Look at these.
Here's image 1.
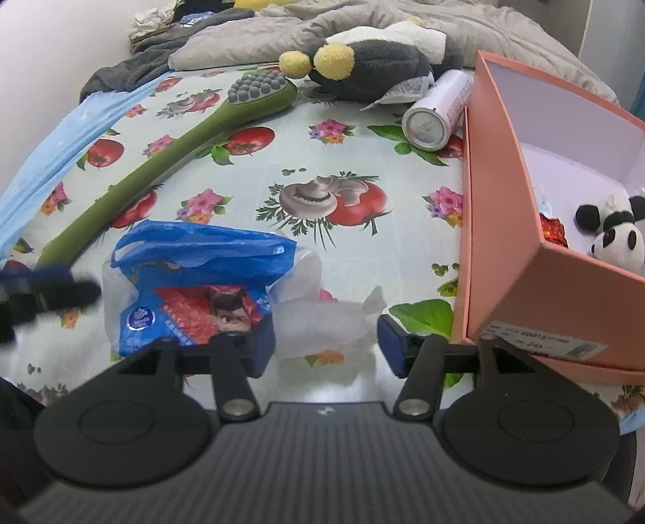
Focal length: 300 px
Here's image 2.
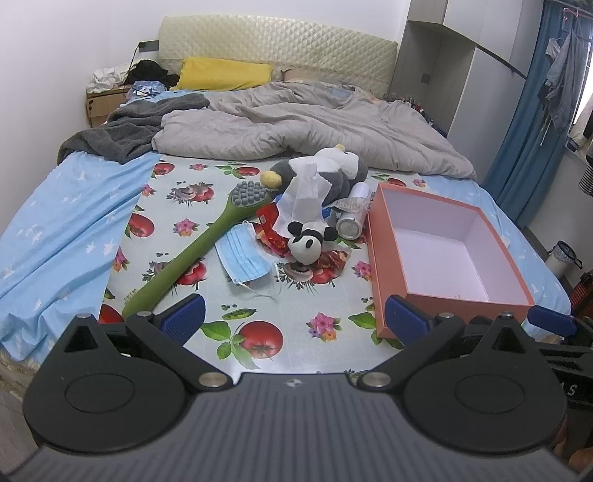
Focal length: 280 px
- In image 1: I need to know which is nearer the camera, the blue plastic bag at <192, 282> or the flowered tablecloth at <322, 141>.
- the blue plastic bag
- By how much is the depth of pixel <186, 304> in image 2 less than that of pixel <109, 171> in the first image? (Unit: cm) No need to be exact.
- 23 centimeters
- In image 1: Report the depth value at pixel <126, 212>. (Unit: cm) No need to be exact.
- 29 centimeters
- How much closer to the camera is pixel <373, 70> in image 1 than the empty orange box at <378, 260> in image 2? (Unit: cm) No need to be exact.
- 20 centimeters
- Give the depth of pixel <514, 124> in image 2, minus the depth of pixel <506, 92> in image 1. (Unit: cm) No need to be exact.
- 151 centimeters
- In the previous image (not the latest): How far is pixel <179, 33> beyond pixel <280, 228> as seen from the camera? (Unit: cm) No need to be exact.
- 52 centimeters
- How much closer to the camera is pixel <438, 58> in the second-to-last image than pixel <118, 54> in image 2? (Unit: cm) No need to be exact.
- 111 centimeters
